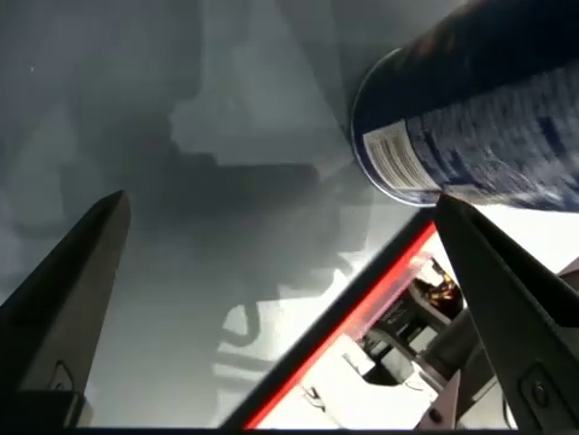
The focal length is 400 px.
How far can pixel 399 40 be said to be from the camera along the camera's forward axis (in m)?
0.172

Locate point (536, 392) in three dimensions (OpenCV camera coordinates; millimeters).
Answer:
(53, 38, 89)

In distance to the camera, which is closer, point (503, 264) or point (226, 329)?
point (503, 264)

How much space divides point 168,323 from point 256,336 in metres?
0.038

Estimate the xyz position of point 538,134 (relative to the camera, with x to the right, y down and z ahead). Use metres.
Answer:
(0.054, -0.018, 0.092)

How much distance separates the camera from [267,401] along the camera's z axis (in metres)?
0.173

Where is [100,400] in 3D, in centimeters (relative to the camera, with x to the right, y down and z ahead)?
(-8.0, 7.8, 16.0)

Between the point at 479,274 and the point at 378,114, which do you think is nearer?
the point at 479,274

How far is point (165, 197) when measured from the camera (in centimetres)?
16.0

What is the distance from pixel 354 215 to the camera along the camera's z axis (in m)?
0.173

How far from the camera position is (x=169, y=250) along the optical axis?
0.529ft

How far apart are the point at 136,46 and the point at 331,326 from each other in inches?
5.62

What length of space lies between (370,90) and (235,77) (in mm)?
54

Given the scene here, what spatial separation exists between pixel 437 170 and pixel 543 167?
1.41 inches

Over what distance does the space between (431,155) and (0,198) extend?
162mm

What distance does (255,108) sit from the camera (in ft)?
0.537

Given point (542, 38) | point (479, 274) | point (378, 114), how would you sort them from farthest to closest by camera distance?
point (378, 114) > point (479, 274) > point (542, 38)

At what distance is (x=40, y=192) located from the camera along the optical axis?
15.1 cm

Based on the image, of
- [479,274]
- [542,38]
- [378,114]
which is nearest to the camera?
[542,38]

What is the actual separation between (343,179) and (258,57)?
0.061m

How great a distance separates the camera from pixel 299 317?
6.83 inches

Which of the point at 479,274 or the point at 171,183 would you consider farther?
the point at 171,183

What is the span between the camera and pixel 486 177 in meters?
0.114
